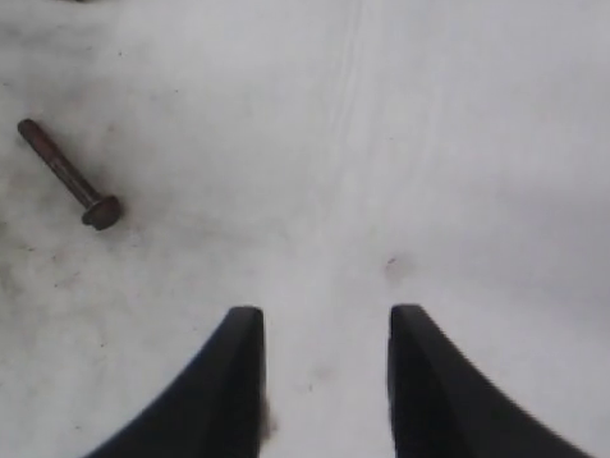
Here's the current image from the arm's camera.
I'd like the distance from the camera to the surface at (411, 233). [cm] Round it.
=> Roughly 31 centimetres from the viewpoint.
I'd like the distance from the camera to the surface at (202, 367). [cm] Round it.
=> Roughly 9 centimetres from the viewpoint.
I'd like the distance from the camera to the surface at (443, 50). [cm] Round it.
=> Roughly 30 centimetres from the viewpoint.
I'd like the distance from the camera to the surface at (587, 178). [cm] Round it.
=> Roughly 29 centimetres from the viewpoint.
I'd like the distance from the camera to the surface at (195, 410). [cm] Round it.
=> Roughly 8 centimetres from the viewpoint.
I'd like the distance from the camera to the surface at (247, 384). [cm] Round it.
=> Roughly 10 centimetres from the viewpoint.
